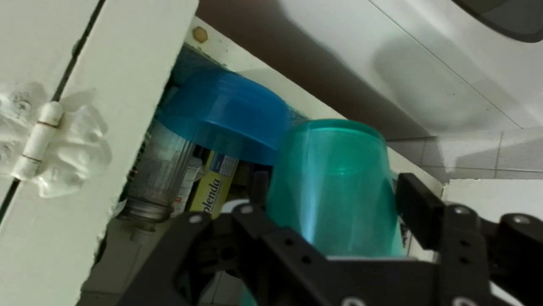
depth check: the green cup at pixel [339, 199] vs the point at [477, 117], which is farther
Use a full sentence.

In terms of distance to the camera, between the green cup at pixel [339, 199] and the point at [477, 117] the larger belongs to the point at [477, 117].

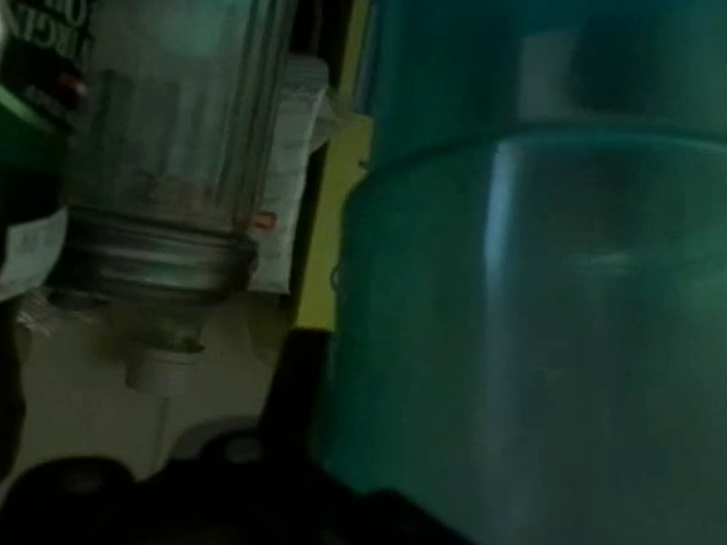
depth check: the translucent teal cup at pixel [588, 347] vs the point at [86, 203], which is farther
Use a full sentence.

In terms of distance to the camera, between the translucent teal cup at pixel [588, 347] and the point at [86, 203] the larger belongs to the point at [86, 203].

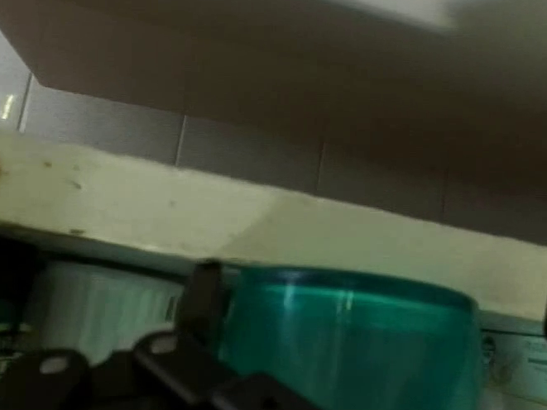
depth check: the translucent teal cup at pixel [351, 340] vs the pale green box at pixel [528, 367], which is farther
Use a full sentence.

In terms of distance to the camera, between the translucent teal cup at pixel [351, 340] and the pale green box at pixel [528, 367] the larger belongs to the pale green box.

